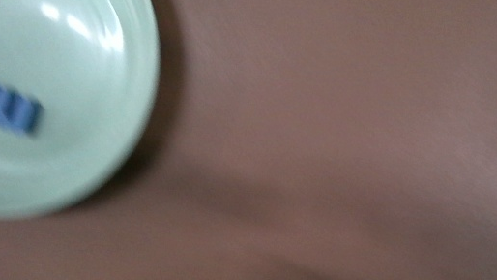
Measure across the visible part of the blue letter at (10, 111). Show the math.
Actual size ≈ 2.4 cm
Edge pixels: (4, 128), (19, 92)
Size in the image = √((19 - 4)² + (128 - 92)²) = 39 px
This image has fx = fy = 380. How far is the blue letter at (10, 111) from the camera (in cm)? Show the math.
Distance = focal length × actual size / size in the image = 380 × 2.4 / 39 = 23.4 cm
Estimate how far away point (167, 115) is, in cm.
24.3
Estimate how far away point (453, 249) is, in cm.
25.9
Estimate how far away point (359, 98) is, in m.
0.244
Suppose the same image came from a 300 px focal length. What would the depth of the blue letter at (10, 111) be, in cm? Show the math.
Distance = focal length × actual size / size in the image = 300 × 2.4 / 39 = 18.5 cm
